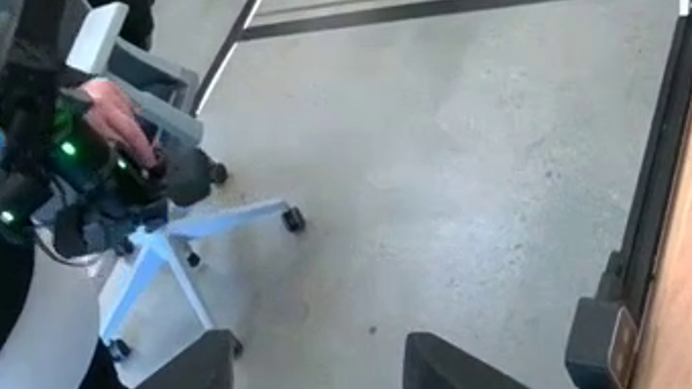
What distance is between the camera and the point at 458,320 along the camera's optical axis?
1475 mm

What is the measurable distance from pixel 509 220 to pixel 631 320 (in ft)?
3.82

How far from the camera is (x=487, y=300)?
4.852 ft

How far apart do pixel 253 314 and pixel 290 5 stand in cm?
132.4

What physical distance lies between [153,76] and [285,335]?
706 millimetres

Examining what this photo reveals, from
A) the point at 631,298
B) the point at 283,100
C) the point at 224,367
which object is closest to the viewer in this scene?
the point at 224,367

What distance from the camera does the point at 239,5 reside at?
9.000ft

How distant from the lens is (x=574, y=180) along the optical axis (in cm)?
157.3

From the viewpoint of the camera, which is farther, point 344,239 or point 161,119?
point 344,239

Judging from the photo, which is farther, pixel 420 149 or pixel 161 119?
pixel 420 149

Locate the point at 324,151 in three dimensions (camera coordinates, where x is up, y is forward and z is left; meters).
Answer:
(0.125, 2.000, 0.070)

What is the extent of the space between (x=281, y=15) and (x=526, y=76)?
1.09m

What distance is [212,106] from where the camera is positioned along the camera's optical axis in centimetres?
241.1

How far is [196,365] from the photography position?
0.09 meters

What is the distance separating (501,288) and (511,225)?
16.5 cm

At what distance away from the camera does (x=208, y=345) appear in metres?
0.10

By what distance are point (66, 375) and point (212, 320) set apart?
3.830 feet

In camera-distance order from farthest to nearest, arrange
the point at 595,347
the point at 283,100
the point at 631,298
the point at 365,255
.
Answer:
the point at 283,100, the point at 365,255, the point at 631,298, the point at 595,347

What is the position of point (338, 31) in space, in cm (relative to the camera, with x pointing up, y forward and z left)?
(55.3, 232.9, 3.3)

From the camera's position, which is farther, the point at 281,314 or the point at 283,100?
the point at 283,100

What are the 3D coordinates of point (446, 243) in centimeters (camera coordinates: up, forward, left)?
(-11.9, 161.6, -23.5)

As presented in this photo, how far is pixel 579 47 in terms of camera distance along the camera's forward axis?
180.7cm

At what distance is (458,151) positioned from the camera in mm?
1769
